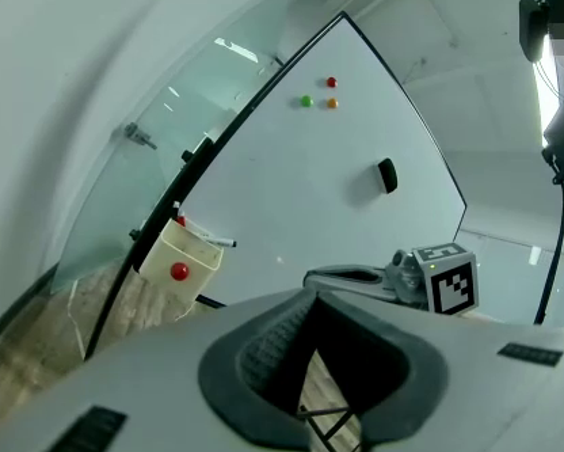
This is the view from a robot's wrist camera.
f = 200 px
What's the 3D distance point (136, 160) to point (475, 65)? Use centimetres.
Roughly 324.2 centimetres
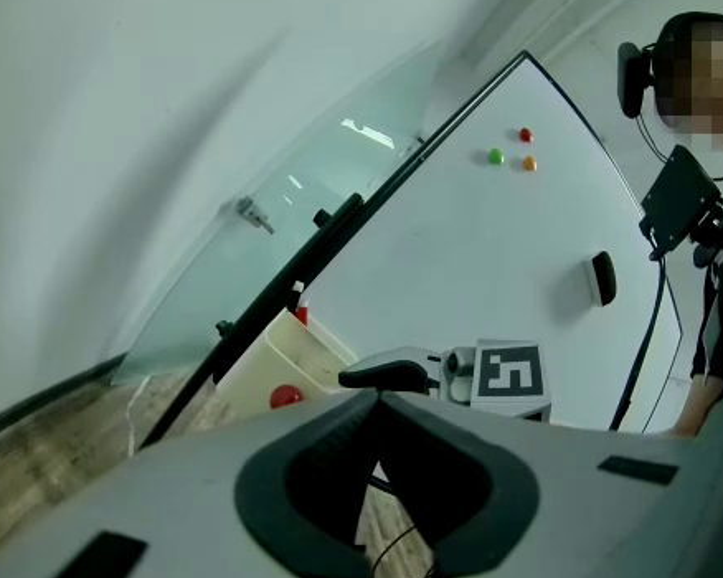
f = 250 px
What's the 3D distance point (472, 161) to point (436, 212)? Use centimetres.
Roughly 11.6 centimetres
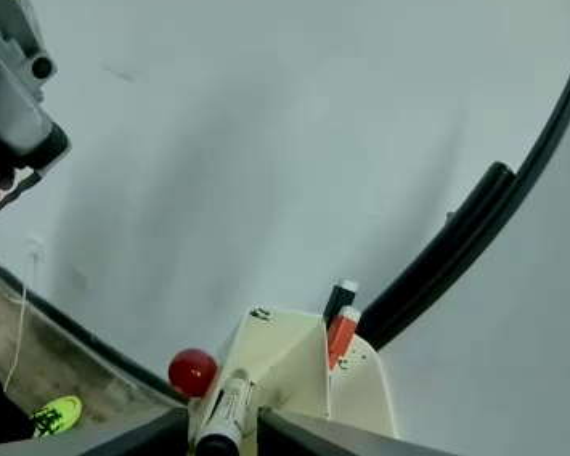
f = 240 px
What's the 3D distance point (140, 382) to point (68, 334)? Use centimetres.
Roughly 38.0 centimetres
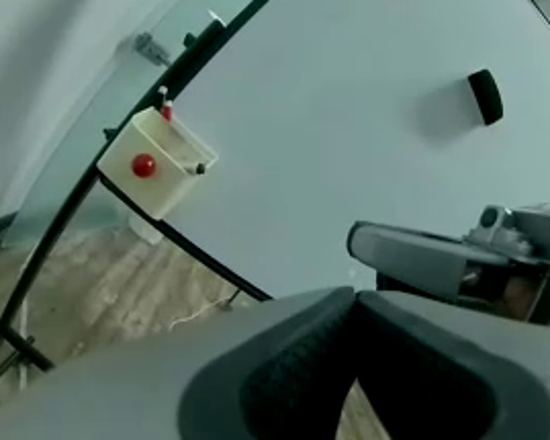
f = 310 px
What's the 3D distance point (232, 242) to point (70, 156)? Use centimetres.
Roughly 98.3 centimetres
